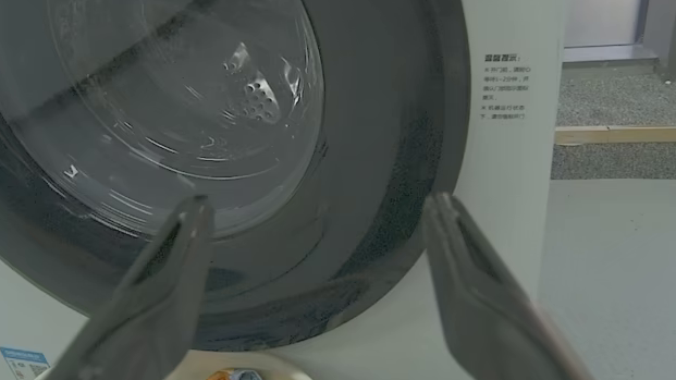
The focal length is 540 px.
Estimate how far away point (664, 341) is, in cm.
64.9
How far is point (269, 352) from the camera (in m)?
0.487
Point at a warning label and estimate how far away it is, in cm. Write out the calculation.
Location: (507, 73)
Edge pixels: (504, 121), (506, 54)
Size in the image = sqrt((506 - 504)^2 + (121 - 54)^2) = 67 px
Actual size ≈ 4.4 cm
Depth = focal length * actual size / size in the image = 540 * 4.4 / 67 = 35.5 cm
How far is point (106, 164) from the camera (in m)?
0.474
